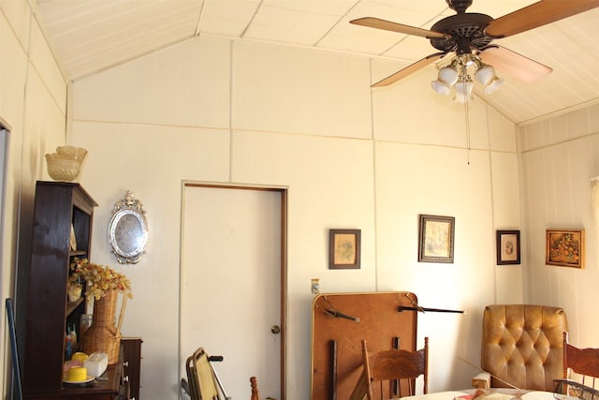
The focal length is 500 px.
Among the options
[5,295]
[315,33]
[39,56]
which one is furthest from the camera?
[315,33]

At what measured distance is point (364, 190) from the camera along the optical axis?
434 cm

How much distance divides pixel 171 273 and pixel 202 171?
2.64 feet

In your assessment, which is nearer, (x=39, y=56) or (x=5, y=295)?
(x=5, y=295)

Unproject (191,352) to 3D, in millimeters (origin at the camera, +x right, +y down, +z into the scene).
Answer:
(-838, 1183, 3869)

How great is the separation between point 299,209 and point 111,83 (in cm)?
174

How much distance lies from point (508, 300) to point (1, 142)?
14.3ft

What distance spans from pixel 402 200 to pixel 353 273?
802 millimetres

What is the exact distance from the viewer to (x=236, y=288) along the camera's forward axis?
13.2 feet

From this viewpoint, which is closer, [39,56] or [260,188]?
[39,56]

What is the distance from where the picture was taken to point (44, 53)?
9.11 feet

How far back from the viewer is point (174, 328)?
12.2 feet

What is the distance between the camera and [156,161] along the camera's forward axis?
377 cm

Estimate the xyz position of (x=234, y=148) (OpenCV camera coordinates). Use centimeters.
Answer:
(-52, -41, 397)

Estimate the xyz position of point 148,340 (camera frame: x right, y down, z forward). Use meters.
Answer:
(-1.10, 1.02, 3.64)

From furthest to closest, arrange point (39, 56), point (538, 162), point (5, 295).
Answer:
point (538, 162) → point (39, 56) → point (5, 295)

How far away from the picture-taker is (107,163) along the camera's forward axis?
12.0 feet

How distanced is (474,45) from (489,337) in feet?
9.00

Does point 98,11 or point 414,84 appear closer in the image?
point 98,11

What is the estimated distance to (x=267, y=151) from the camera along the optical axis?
13.3 feet

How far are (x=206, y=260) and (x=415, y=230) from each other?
6.08 feet

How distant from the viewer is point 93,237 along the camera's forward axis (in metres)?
3.55

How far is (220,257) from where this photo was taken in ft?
13.1
